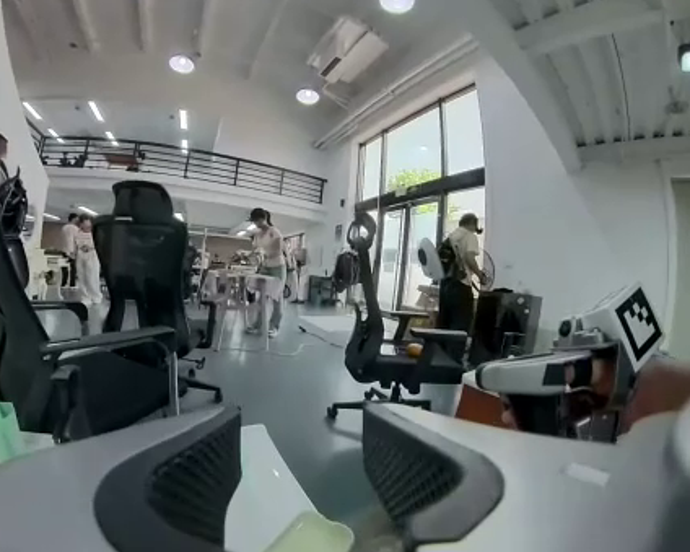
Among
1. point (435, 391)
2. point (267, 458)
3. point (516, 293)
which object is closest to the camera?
point (267, 458)

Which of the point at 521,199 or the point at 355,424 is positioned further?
the point at 521,199

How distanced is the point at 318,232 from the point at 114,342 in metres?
6.714

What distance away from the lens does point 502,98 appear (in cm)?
301.3

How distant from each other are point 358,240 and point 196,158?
19.372 ft

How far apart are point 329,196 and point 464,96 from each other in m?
4.067

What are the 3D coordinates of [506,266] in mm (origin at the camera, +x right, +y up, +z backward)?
(2158, 143, -3053)

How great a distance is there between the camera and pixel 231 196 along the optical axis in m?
5.319

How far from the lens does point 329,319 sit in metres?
4.156

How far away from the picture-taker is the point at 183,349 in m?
0.945

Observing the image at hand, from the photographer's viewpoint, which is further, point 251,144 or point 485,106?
point 251,144

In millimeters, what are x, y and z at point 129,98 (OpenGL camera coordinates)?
(-5094, 4584, -3873)

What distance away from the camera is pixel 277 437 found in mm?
1022

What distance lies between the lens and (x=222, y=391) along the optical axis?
4.340 ft

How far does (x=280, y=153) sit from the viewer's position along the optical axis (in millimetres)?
6098

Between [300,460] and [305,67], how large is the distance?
7031 millimetres

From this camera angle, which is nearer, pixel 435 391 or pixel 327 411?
pixel 327 411

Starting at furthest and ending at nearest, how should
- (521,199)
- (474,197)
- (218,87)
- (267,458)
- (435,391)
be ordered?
(218,87), (474,197), (521,199), (435,391), (267,458)

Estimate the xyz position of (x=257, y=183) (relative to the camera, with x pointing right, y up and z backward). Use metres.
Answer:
(-2.158, 2.404, -5.776)

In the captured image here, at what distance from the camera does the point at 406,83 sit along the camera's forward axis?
4.175m

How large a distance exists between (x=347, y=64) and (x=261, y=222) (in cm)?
401.5

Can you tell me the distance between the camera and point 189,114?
483.7 cm

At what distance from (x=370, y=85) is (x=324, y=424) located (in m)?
6.566
